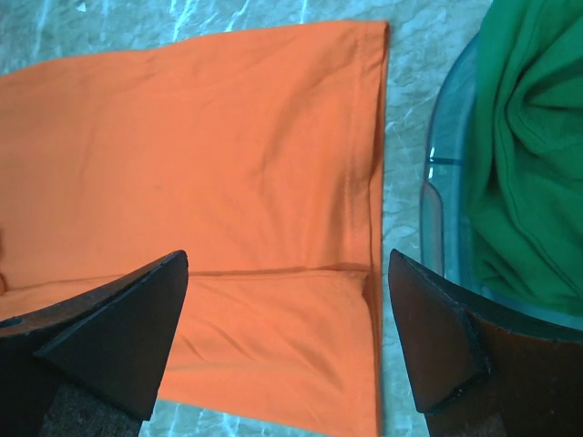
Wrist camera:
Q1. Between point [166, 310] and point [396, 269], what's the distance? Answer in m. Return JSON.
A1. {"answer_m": 0.085}

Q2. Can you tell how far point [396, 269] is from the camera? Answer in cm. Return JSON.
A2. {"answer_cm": 13.6}

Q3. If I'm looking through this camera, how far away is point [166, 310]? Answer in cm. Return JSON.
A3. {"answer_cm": 12.5}

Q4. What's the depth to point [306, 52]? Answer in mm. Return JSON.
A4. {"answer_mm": 262}

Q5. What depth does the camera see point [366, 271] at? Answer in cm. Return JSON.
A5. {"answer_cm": 26.0}

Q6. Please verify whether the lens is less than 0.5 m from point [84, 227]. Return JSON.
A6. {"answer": true}

